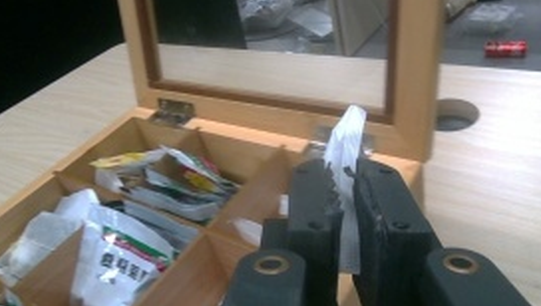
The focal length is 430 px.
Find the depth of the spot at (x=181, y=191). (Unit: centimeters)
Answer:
23.8 centimeters.
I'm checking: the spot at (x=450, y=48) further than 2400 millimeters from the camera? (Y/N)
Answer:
N.
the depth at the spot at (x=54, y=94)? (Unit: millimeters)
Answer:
602 millimeters.
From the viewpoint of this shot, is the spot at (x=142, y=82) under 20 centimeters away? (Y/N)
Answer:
N.
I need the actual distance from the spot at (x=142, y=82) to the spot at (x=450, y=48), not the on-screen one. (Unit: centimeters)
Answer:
158.2 centimeters.
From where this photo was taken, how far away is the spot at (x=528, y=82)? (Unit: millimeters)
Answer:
368 millimeters.
